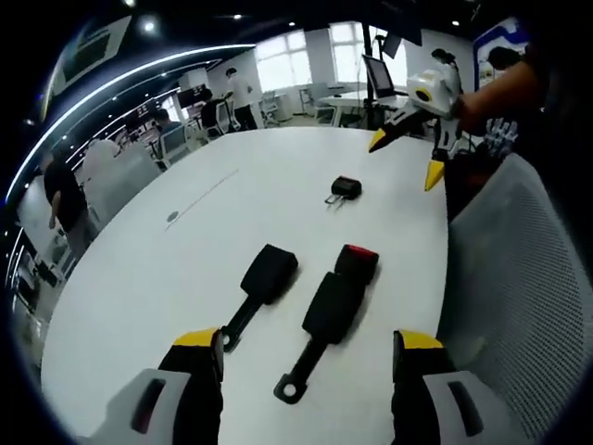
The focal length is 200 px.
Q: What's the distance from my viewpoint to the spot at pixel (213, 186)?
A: 19.2 inches
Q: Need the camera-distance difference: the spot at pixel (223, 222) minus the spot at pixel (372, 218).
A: 2.0 inches
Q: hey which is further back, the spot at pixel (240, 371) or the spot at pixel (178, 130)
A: The spot at pixel (178, 130)
